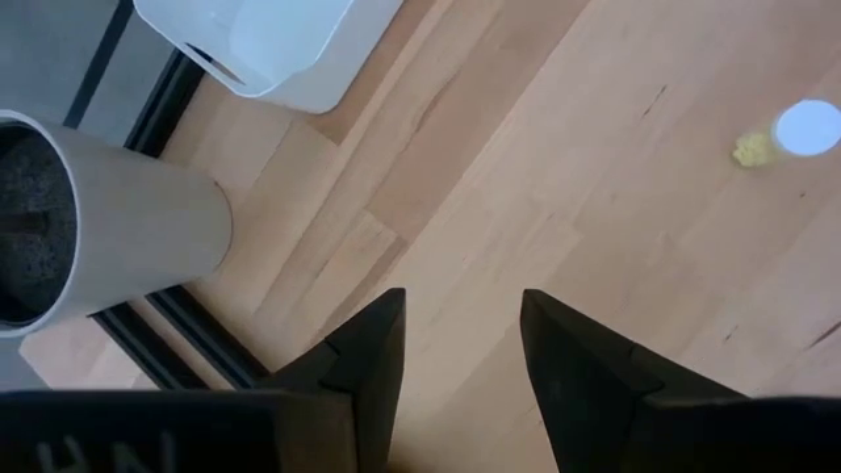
Does the yellowish bottle lie closer than 0.41 meters to the tips of the claw? Yes or no? Answer: yes
Along the gripper's pointing direction, would the plant pot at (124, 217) lie beyond a 0.1 meters advance? Yes or no? Answer: yes
Do I correct left or right to get aligned with the plant pot? Tell me briefly. Answer: left
